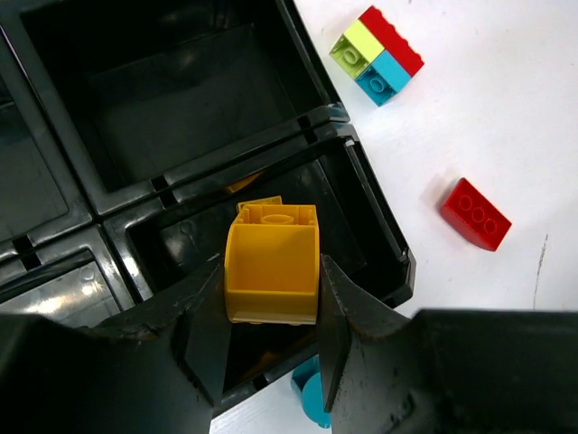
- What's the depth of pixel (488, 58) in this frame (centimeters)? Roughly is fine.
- 34 cm.
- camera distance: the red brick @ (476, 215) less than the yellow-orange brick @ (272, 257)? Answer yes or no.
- No.
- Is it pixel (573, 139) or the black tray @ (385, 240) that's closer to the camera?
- The black tray @ (385, 240).
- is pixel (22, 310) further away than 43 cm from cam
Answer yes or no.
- No.
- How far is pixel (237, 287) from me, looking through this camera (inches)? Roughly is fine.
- 5 in.
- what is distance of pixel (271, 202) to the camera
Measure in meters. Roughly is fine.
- 0.25 m.
